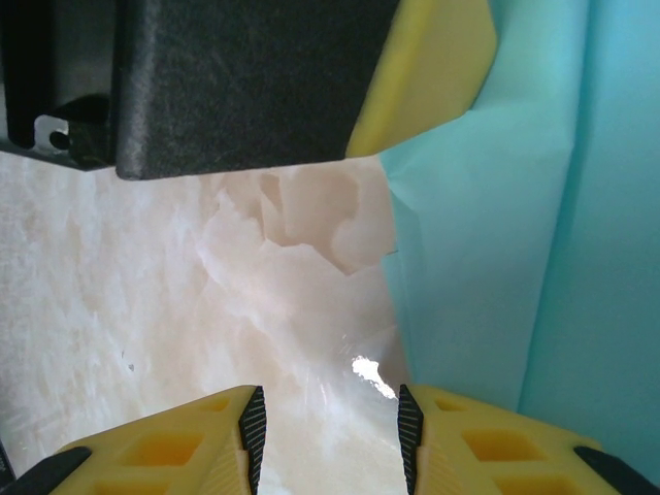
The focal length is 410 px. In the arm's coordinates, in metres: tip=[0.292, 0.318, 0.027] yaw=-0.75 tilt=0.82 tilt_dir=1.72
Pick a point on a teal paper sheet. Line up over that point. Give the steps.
Teal paper sheet: pixel (477, 185)
Going straight down, the gripper lands at: (373, 387)
Error right in the image: about 0.028 m
Error up in the image: about 0.049 m
Image right, in the arm's axes = (cos(yaw), sin(yaw)) = (cos(-0.75), sin(-0.75)) = (0.732, -0.682)
Image up, in the arm's axes = (-sin(yaw), cos(yaw)) = (0.682, 0.732)
Move = error right * image right + error up * image up = 0.028 * (0.732, -0.682) + 0.049 * (0.682, 0.732) = (0.054, 0.017) m
Goal = tip + move = (0.292, 0.318) + (0.054, 0.017) = (0.346, 0.335) m
Length of the move = sqrt(0.054^2 + 0.017^2) = 0.057 m
Lined up before moving (within 0.02 m)? 0.057 >= 0.02, so no
